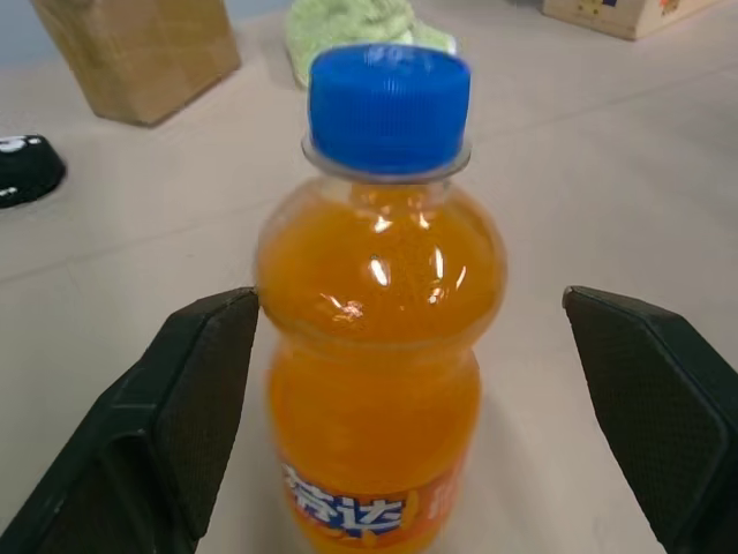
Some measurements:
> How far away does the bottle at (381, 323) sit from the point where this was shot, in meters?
0.087 meters.
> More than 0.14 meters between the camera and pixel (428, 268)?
No.
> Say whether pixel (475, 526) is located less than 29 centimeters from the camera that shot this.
Yes.
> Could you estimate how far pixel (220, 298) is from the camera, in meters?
0.088 meters.
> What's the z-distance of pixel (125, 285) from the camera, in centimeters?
25.1 centimeters.
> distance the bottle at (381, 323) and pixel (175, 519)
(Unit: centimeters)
4.6 centimeters.
